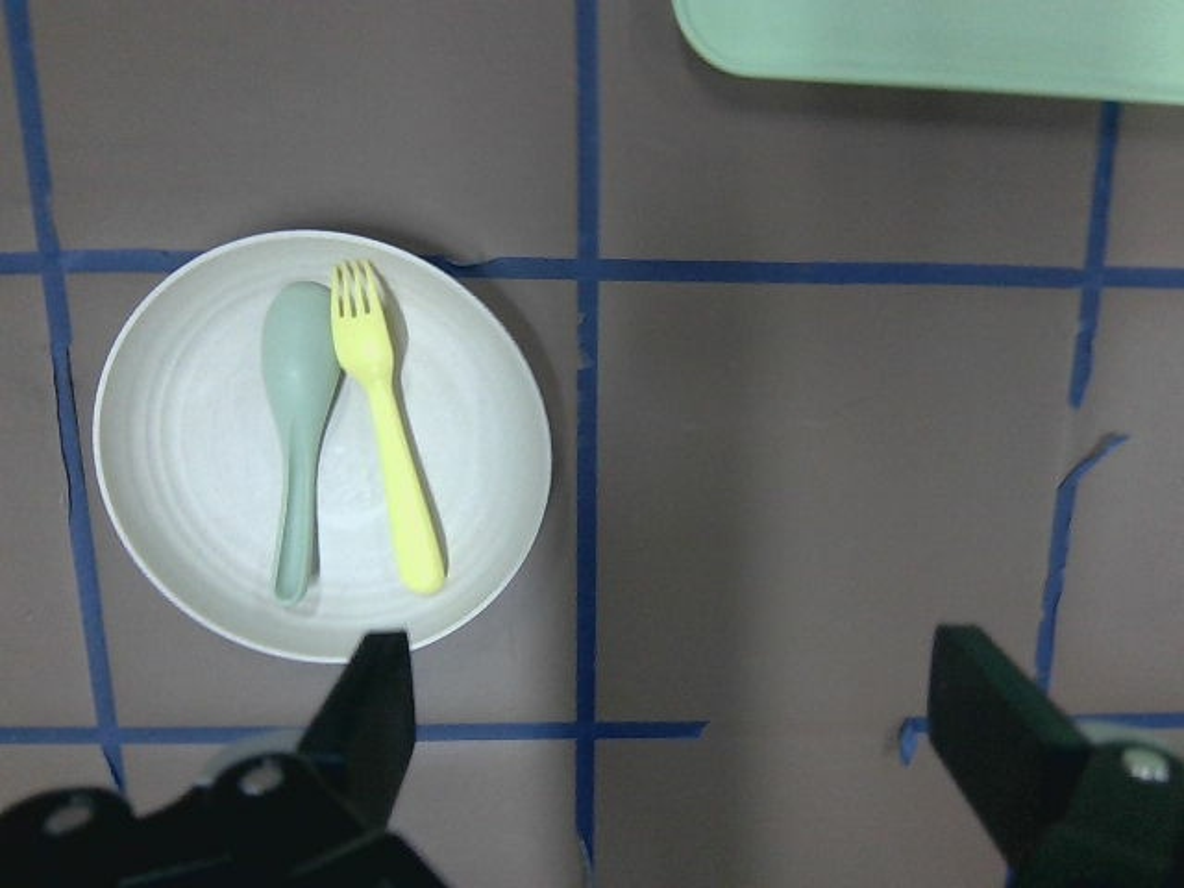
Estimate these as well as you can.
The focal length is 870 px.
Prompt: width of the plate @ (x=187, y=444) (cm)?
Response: 20.1 cm

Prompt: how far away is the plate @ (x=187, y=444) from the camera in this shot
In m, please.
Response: 0.403 m

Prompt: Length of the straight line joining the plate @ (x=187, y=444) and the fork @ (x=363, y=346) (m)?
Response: 0.101 m

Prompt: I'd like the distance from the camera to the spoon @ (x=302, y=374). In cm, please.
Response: 38.5 cm

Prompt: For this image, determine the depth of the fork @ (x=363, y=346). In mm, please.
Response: 379 mm

